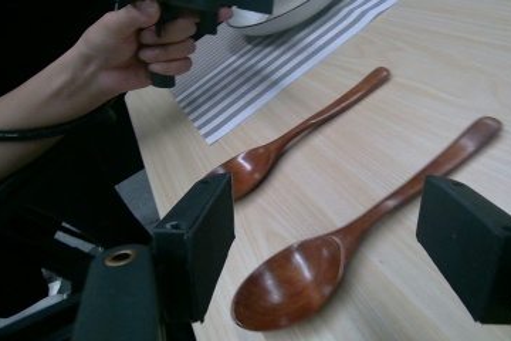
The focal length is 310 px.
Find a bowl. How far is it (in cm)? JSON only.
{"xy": [249, 24], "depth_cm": 38.0}
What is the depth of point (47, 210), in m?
0.415
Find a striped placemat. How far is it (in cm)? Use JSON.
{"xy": [247, 67], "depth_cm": 38.3}
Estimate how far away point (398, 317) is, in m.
0.144
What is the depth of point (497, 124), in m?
0.179
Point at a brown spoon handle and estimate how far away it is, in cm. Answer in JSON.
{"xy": [379, 76], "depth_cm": 25.4}
